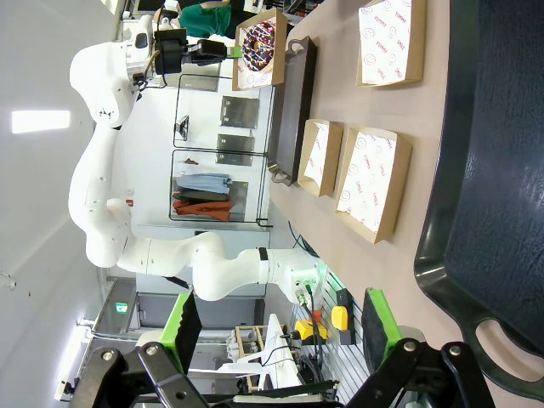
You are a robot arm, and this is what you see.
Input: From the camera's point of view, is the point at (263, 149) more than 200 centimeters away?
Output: yep
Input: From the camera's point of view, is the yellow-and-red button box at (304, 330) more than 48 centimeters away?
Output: yep
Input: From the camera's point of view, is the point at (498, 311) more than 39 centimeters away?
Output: nope
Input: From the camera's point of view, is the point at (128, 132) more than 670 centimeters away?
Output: nope
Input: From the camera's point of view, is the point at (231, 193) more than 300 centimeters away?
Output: yep
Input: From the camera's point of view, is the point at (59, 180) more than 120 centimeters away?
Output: yep
